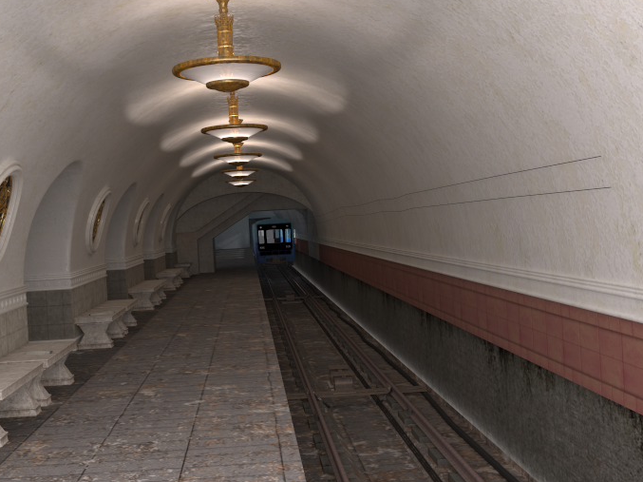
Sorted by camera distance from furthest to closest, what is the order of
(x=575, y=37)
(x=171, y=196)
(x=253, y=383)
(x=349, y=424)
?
(x=171, y=196) > (x=349, y=424) > (x=253, y=383) > (x=575, y=37)

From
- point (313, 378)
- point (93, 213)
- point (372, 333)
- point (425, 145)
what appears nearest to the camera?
point (425, 145)

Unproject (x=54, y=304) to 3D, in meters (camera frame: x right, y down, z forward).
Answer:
(-4.19, 1.00, 13.01)

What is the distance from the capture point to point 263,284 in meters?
39.9

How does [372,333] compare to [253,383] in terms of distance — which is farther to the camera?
[372,333]

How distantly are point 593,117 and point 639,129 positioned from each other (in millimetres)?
575

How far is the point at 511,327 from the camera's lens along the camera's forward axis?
30.1ft

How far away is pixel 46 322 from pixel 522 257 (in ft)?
25.6

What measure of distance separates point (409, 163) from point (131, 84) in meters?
4.17

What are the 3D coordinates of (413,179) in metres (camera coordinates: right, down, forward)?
(1.36, -0.92, 12.59)

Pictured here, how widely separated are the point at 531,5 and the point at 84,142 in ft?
23.4

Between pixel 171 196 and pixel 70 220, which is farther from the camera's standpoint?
pixel 171 196

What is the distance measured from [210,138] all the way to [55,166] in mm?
9346

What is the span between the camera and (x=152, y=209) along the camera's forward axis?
24576 mm

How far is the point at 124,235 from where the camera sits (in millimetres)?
18961

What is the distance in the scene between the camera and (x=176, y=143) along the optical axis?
1772 cm

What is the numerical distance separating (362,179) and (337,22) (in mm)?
8653

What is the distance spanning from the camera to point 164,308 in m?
19.4

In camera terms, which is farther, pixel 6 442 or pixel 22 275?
pixel 22 275

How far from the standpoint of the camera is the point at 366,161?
602 inches

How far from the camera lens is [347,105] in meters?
12.4

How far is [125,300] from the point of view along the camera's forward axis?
1595 cm

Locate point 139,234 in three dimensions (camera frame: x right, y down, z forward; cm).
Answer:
(-460, -17, 2097)
